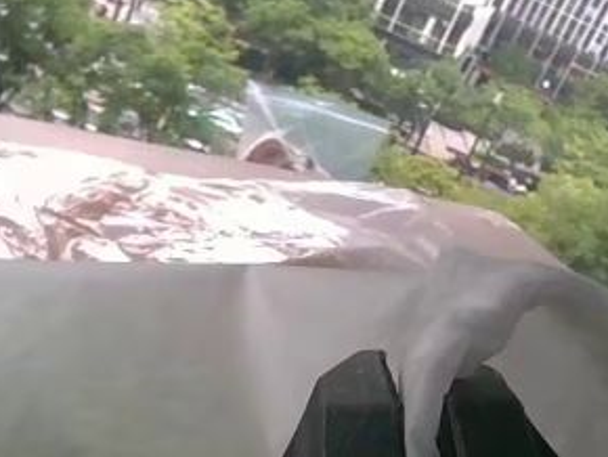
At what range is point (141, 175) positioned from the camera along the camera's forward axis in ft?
1.55

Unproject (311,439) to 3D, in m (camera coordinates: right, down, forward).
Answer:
(0.001, 0.018, 0.070)

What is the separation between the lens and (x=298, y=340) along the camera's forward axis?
11.0cm

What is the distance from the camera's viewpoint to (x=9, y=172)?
1.347 feet

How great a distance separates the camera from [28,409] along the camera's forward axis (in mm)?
113

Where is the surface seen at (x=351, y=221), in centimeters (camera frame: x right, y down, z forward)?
(3.0, -0.3, 52.9)

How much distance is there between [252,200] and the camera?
502 mm

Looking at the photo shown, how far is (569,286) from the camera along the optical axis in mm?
95

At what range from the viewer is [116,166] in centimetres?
46.4

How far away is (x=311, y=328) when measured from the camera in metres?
0.11

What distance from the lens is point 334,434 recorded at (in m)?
0.07

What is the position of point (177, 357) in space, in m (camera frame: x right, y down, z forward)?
(-0.019, 0.019, 0.123)
